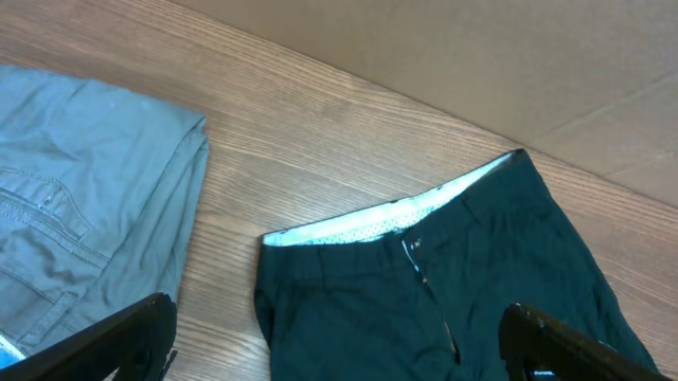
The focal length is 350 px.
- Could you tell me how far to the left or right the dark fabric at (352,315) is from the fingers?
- 0.014 m to the right.
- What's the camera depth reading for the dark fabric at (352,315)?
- 0.410 m.
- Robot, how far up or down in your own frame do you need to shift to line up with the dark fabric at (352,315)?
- 0.242 m down.
